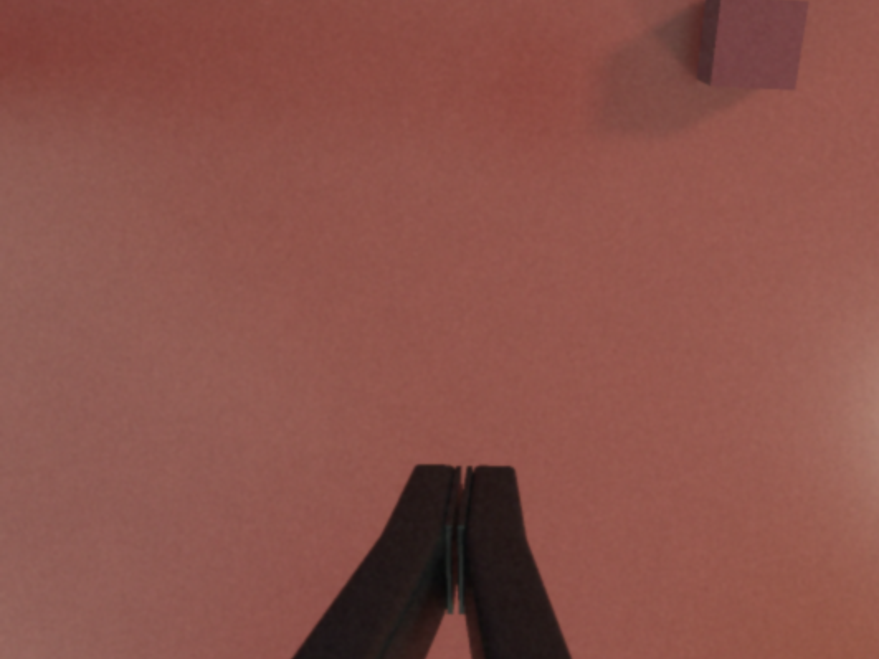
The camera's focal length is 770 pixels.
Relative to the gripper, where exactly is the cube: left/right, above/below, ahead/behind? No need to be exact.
9 cm to the right, then 7 cm up, then 18 cm forward
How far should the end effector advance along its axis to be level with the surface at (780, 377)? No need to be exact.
Approximately 21 cm
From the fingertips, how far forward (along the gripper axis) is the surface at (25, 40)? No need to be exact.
Approximately 22 cm
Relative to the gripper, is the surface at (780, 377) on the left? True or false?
False
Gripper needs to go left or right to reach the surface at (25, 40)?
Left
